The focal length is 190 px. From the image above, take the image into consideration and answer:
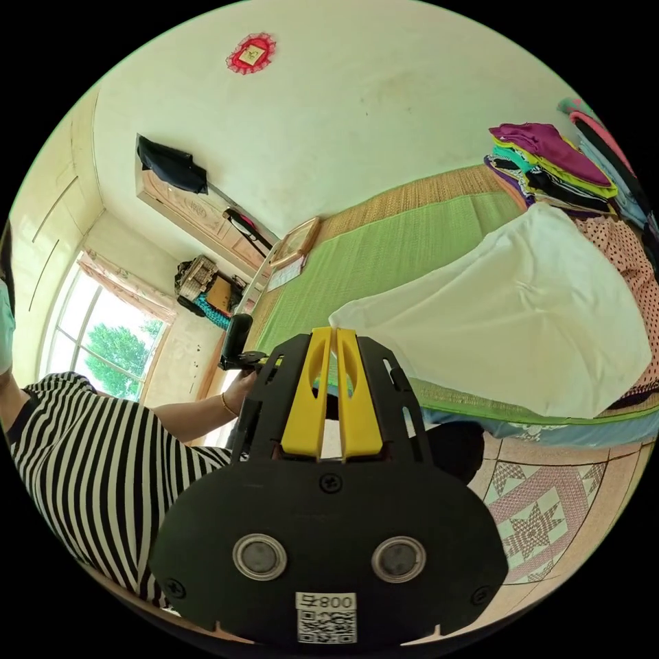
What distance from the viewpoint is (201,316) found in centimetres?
259.2

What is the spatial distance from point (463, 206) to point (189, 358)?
12.179ft

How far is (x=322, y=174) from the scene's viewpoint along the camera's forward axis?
0.871 meters

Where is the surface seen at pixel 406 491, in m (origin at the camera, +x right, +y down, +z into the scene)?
(0.021, 0.045, 0.041)

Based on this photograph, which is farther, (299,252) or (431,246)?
(299,252)

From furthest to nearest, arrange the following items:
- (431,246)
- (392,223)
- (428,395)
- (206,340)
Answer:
1. (206,340)
2. (392,223)
3. (431,246)
4. (428,395)

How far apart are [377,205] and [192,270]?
235.0 cm

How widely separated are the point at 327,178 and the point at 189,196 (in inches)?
56.18

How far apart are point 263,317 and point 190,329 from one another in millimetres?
2487

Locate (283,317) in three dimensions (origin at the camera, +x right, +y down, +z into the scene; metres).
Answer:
(-0.246, -0.081, 0.933)

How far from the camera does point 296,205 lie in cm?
114.4

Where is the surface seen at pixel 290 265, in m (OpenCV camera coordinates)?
(-0.265, -0.432, 1.154)

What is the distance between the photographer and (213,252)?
2.015 meters

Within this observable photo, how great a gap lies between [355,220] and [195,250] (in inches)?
92.18

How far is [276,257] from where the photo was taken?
131.7cm

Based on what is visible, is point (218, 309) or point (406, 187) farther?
point (218, 309)

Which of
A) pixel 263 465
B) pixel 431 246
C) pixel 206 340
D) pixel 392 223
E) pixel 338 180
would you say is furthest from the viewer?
pixel 206 340

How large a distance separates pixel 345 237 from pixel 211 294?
89.55 inches

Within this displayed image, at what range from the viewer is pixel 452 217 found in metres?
0.520

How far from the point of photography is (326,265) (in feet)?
2.930

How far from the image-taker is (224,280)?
263.7 centimetres

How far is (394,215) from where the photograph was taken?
733 mm

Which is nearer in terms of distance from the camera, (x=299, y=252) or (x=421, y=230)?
(x=421, y=230)
